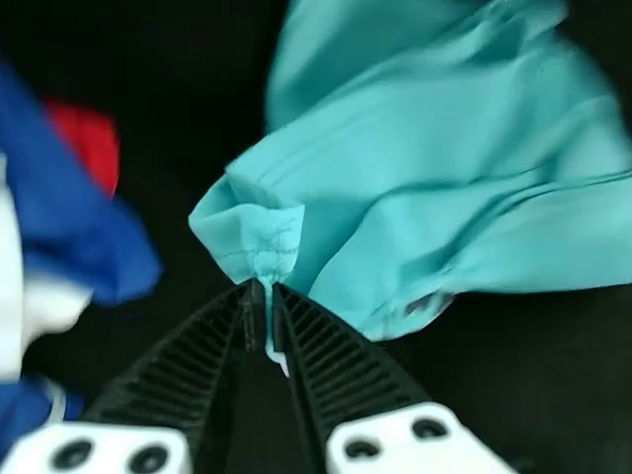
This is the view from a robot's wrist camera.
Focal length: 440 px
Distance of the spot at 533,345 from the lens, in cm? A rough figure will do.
I'd say 27cm.
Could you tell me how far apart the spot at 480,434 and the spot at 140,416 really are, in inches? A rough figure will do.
roughly 10in
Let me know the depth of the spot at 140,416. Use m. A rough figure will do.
I'd estimate 0.08m.
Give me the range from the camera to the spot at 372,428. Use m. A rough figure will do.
Its depth is about 0.08m.
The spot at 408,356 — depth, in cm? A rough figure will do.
Roughly 28cm.
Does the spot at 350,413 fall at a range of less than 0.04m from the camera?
nope
